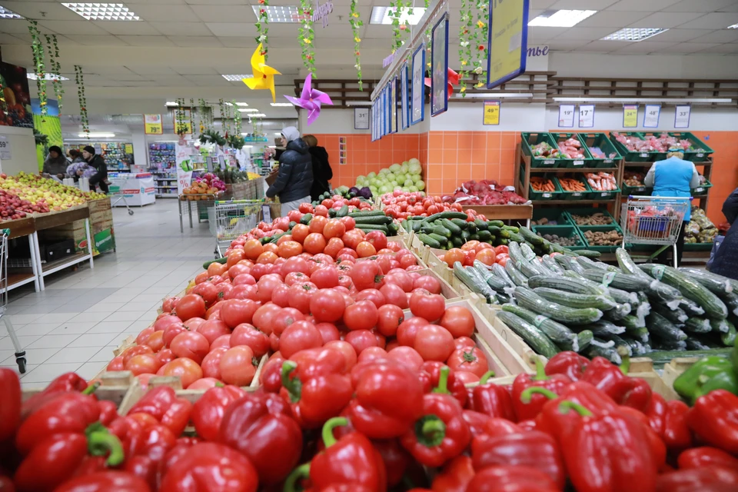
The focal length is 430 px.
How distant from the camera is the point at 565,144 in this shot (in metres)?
7.45

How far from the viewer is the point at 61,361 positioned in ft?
12.3

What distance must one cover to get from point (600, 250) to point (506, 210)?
1784 millimetres

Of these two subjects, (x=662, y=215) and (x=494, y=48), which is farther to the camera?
(x=662, y=215)

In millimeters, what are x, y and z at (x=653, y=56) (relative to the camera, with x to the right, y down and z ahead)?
(5550, -3692, 8445)

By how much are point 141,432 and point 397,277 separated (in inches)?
58.2

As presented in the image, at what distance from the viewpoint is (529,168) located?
720 cm

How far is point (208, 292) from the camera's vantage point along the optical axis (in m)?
2.42

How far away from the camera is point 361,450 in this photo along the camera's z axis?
0.80 metres

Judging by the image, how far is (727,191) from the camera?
339 inches

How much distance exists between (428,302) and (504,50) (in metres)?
1.36

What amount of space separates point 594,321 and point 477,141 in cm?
679

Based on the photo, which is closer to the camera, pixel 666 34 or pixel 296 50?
pixel 666 34

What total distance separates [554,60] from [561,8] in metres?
2.42

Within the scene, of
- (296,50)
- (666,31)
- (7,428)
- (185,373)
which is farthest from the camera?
(296,50)

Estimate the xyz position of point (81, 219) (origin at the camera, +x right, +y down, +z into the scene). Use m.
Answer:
(-4.68, -0.43, 7.05)

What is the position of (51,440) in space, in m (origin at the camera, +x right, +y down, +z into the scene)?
(-0.56, 0.34, 0.76)

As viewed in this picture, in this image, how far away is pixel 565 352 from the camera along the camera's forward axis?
1.29m

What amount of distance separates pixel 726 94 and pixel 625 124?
7.23 feet

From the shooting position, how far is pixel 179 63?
28.6 feet

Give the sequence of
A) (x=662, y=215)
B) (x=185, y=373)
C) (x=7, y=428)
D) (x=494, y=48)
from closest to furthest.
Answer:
(x=7, y=428) → (x=185, y=373) → (x=494, y=48) → (x=662, y=215)

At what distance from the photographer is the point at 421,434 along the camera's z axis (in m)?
0.86

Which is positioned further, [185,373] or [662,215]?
[662,215]
